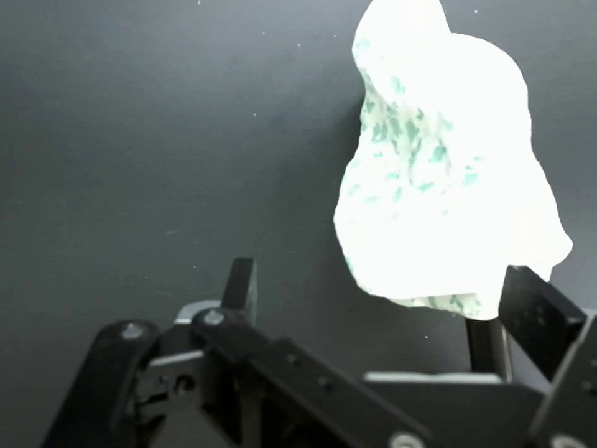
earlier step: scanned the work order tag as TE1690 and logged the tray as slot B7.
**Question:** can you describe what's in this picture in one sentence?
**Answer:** a black robot gripper is over a dark surface, next to a crumpled white cloth with a green pattern.

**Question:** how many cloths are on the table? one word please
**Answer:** one

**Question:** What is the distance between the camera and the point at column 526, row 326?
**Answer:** 143 millimetres

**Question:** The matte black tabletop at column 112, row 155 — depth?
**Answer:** 396 millimetres

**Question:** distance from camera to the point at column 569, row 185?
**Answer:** 391 millimetres

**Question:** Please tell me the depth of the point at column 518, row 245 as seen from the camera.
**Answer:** 198 millimetres

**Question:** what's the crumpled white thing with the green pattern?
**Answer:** it looks like a piece of cloth.

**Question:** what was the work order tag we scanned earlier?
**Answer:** it was TE1690

